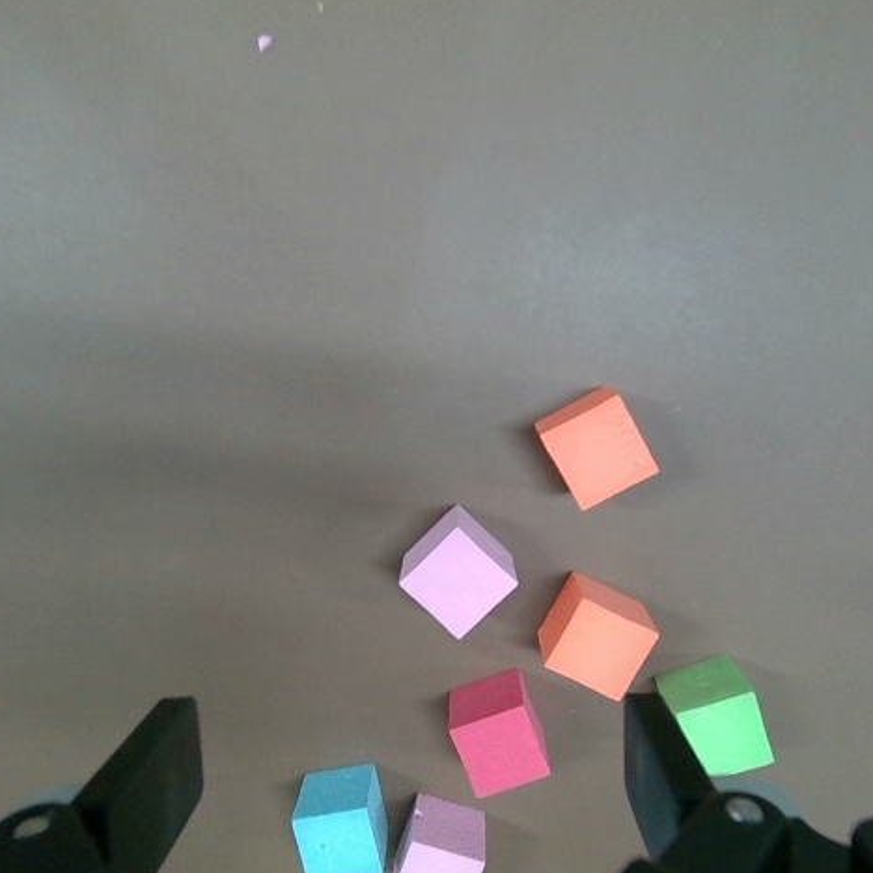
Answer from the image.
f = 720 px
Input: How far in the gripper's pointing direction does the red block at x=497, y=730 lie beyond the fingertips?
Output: 34 cm
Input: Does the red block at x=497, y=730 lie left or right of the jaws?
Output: right
